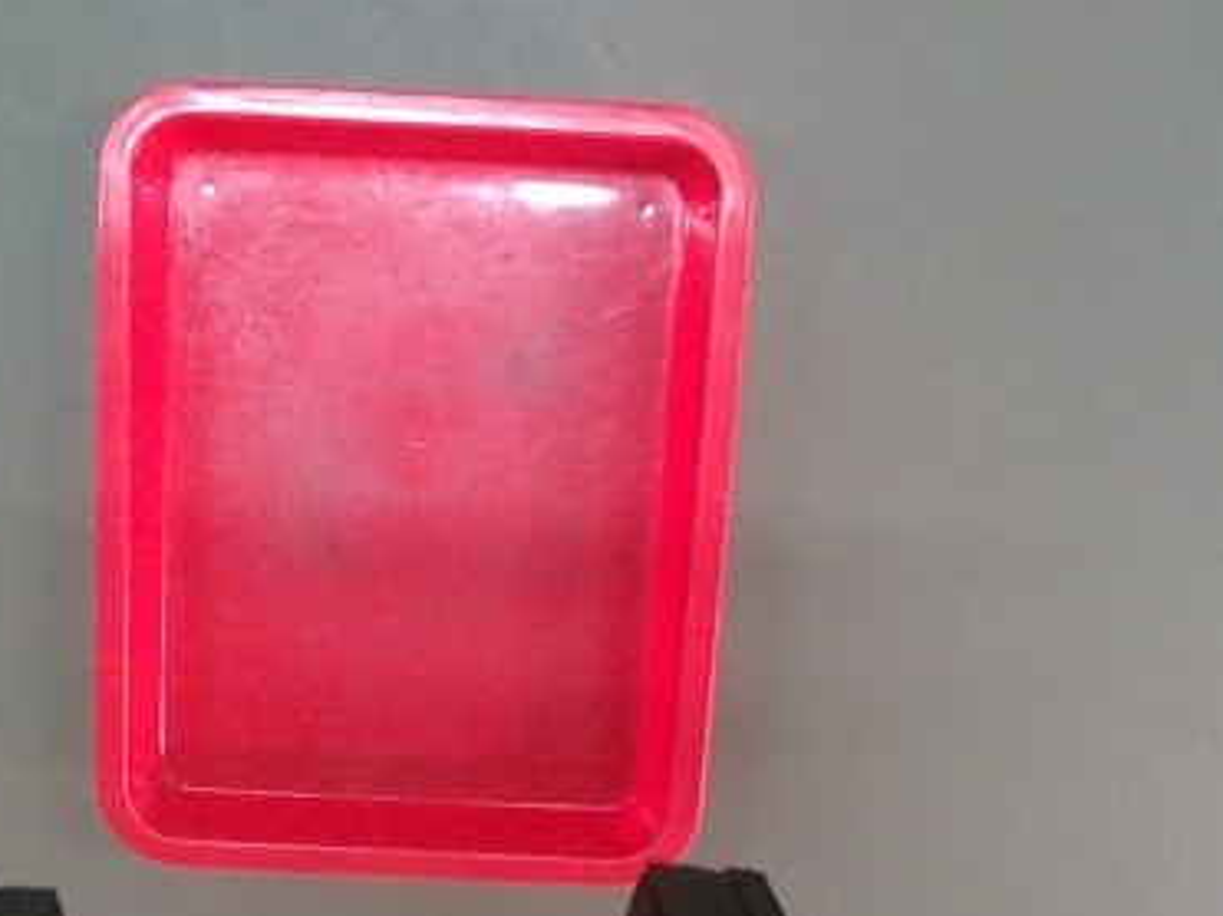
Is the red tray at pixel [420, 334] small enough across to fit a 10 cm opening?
nope
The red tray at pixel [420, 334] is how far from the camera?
550 mm.
